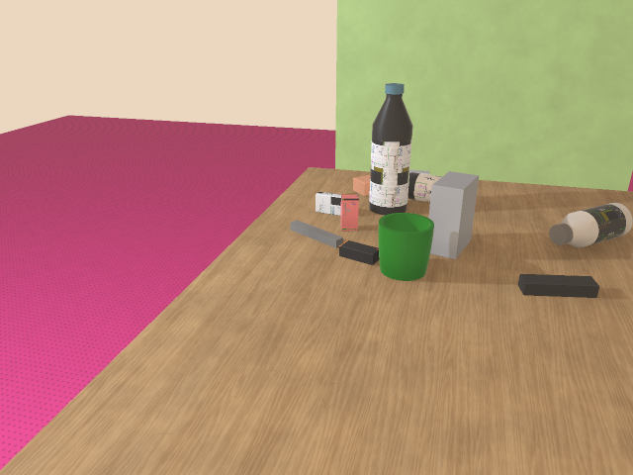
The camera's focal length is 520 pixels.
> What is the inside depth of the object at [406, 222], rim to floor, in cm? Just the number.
6.5
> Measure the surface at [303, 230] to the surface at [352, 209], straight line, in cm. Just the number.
8.4
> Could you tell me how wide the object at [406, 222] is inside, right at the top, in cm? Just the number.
6.2
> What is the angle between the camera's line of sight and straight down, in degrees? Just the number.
66
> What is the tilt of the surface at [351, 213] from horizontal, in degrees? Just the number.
90
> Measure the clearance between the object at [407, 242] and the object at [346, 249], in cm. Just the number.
0.7
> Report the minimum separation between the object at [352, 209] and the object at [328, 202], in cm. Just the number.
4.1
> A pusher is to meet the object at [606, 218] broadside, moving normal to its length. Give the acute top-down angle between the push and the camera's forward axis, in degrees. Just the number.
27
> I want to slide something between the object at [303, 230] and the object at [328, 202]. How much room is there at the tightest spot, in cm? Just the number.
7.3
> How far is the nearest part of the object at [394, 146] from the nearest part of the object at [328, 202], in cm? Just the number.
4.1
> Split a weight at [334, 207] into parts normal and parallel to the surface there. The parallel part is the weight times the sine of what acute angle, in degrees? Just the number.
90
